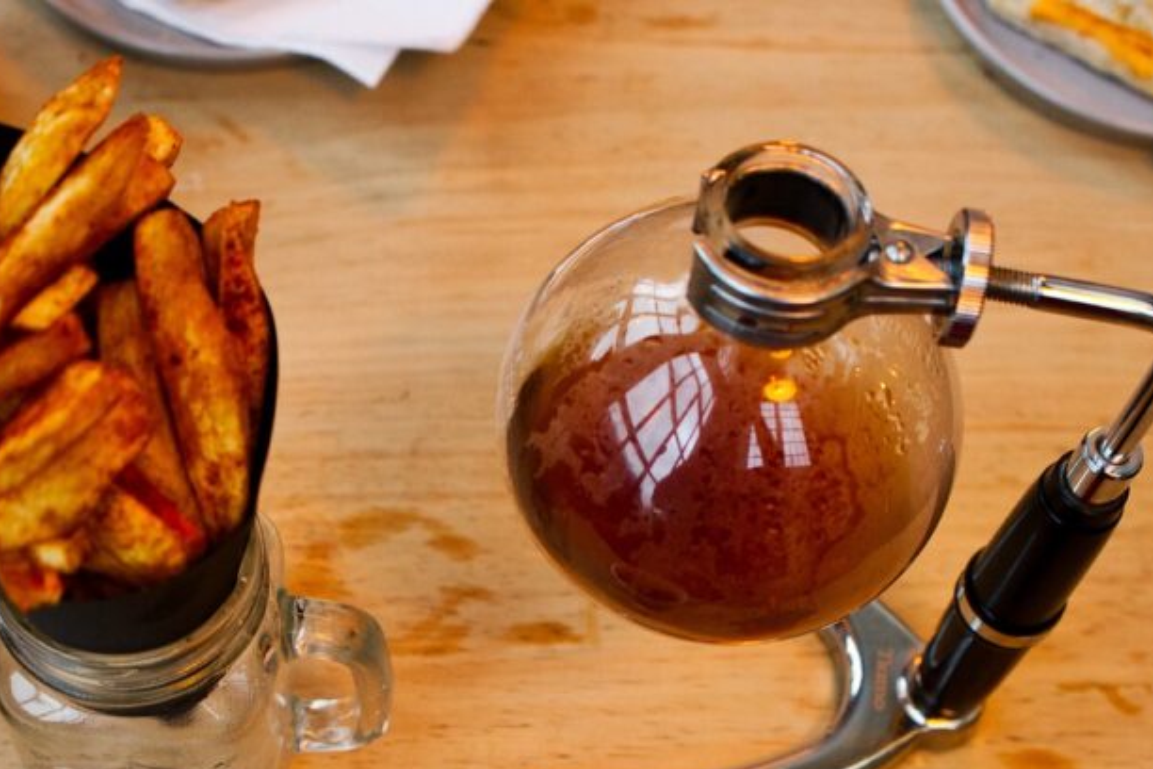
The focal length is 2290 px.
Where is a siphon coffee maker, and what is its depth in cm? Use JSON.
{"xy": [799, 458], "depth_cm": 51.6}
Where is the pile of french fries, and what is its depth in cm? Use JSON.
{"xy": [70, 355], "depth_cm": 47.5}
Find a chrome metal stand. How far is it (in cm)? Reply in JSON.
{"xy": [999, 577], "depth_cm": 56.6}
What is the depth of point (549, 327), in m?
0.545
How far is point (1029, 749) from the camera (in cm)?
62.2
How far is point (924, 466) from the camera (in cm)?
53.3
